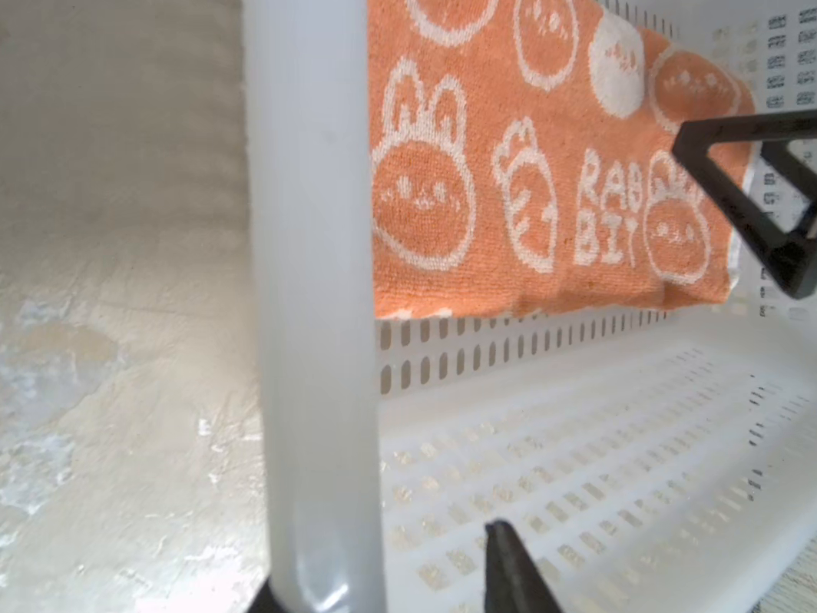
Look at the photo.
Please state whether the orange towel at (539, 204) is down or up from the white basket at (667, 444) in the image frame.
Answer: Up.
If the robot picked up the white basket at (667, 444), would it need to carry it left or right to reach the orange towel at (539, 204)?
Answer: Left.
